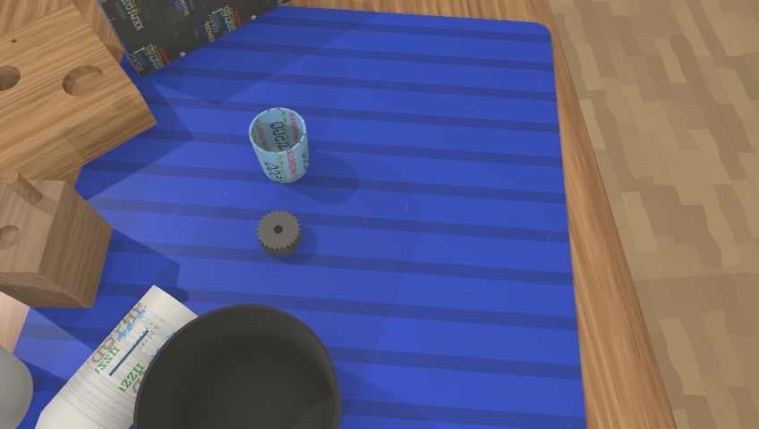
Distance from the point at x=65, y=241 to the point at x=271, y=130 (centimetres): 17.8 centimeters
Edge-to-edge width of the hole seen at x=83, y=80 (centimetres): 3.4 centimeters
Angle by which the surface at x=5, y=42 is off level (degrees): 0°
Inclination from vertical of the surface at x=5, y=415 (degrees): 8°
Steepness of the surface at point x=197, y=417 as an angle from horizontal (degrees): 0°
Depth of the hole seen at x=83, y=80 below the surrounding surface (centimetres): 0.7 centimeters
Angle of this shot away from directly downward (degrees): 27°
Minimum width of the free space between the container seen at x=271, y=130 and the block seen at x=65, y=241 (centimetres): 12.9 centimeters
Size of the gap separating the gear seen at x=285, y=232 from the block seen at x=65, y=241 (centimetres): 12.2 centimeters
